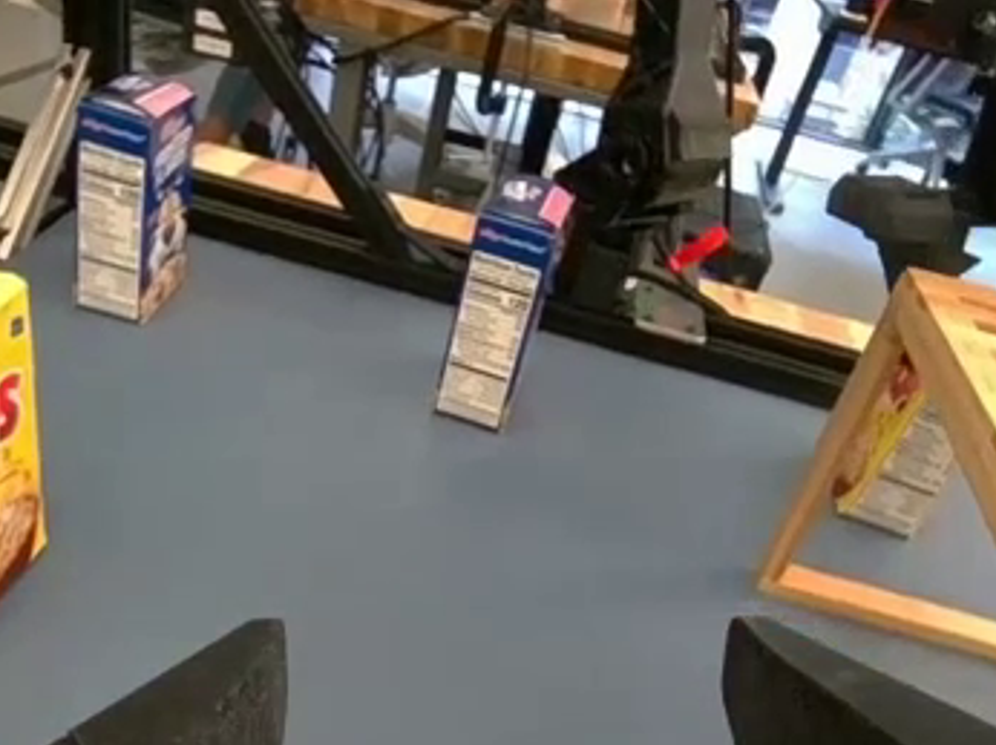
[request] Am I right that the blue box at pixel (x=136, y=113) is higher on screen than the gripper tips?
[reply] yes
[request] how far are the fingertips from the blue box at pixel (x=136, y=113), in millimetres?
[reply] 447
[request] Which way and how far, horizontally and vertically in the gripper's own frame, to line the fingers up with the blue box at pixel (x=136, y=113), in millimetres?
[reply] left by 163, then up by 74
